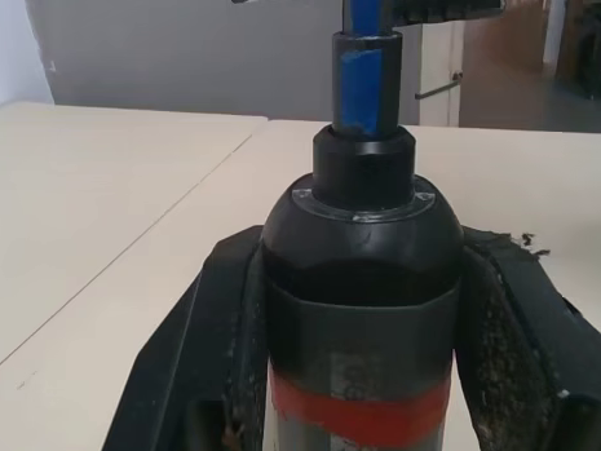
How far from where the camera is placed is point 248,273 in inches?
3.04

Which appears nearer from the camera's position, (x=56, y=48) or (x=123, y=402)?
(x=123, y=402)

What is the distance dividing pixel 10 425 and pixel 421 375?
8.74 inches

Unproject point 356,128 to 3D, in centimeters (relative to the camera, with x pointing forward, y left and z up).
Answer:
(7.5, -0.8, 1.4)

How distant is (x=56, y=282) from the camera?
329 millimetres

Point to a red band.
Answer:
[356,412]

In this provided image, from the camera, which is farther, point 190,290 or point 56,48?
point 56,48

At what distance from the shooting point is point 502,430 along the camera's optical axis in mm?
70

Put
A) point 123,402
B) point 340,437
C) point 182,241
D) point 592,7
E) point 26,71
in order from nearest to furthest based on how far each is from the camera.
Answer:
point 123,402 < point 340,437 < point 592,7 < point 182,241 < point 26,71

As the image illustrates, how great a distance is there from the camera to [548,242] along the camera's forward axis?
325mm

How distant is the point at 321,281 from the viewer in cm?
7.5

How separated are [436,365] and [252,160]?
1.346ft

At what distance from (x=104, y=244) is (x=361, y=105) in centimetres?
32.8

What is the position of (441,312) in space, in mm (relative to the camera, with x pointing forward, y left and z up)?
(78, -22, -13)

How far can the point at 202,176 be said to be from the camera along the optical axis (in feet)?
1.494

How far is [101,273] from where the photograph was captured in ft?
1.105

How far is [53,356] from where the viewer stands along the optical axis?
27.0 cm

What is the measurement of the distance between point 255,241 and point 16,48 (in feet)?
2.524
